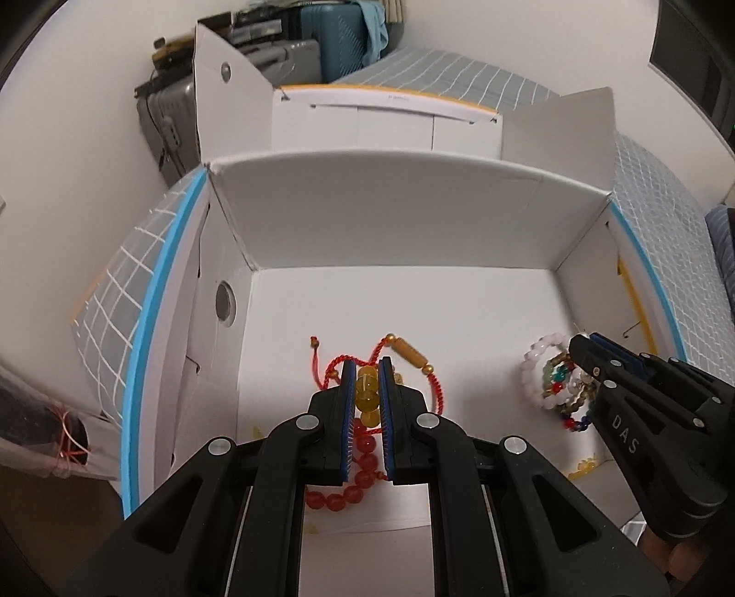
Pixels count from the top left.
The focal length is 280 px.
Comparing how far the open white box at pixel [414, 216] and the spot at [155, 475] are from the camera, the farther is the open white box at pixel [414, 216].
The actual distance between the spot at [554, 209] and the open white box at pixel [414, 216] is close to 12 centimetres.
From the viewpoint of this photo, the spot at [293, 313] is 23 centimetres away.
